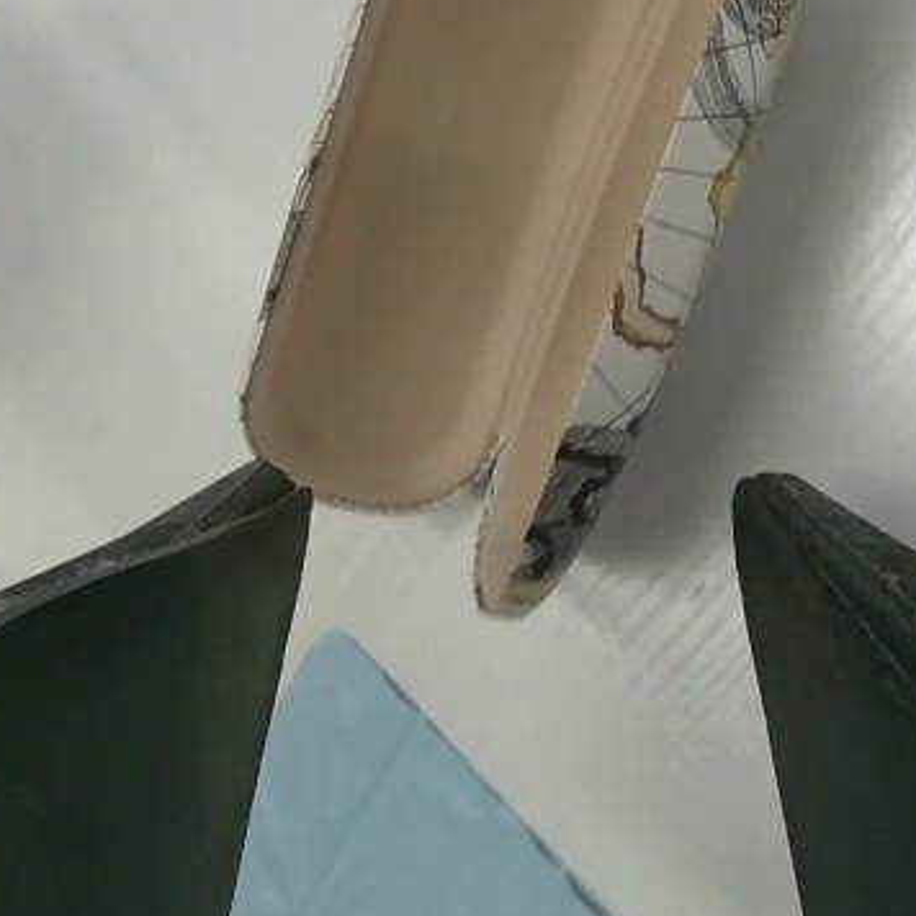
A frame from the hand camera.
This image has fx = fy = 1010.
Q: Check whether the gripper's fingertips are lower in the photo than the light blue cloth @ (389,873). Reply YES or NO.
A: NO
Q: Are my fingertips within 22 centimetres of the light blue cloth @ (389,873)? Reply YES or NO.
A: YES
